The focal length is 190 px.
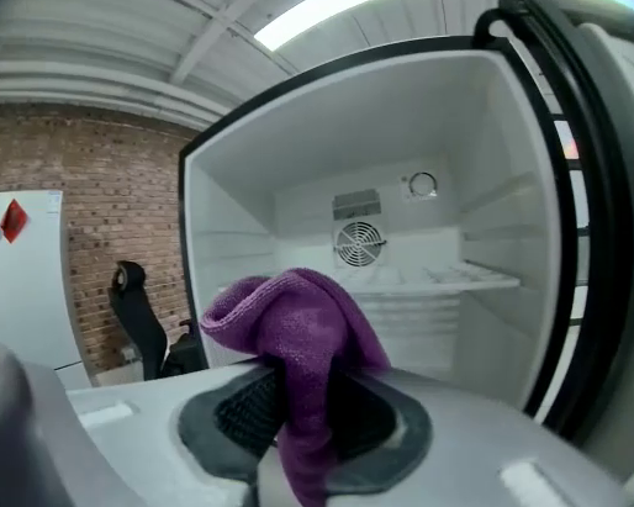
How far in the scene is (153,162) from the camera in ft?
3.876

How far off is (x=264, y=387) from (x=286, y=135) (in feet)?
0.835

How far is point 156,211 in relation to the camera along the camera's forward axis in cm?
121.9

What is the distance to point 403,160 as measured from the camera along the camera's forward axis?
0.825 ft

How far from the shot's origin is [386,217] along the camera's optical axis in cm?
26.6

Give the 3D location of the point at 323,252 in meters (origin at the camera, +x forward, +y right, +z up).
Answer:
(0.311, 0.012, 0.002)

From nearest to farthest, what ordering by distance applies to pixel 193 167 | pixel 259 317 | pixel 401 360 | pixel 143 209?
pixel 259 317 → pixel 193 167 → pixel 401 360 → pixel 143 209

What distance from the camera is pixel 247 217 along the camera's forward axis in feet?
1.052

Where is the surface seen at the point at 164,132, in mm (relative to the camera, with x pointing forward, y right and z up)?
(1236, -1365, 1136)

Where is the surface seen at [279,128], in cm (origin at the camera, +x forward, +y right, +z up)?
(19.9, -4.3, 15.0)

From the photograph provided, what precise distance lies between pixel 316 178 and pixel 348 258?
0.147m

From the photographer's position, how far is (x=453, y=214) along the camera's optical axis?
0.734 ft

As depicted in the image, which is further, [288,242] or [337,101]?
[288,242]

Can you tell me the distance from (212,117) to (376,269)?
2030mm

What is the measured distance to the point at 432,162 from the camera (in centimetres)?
23.4

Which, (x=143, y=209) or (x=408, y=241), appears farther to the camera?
(x=143, y=209)

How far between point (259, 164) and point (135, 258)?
5.008 ft

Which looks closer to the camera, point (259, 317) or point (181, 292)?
point (259, 317)

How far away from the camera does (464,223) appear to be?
0.209 m

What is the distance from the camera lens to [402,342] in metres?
0.295

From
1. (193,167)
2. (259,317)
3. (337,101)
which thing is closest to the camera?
(259,317)

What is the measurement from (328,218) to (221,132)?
0.651 ft

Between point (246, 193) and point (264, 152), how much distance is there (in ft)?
0.325
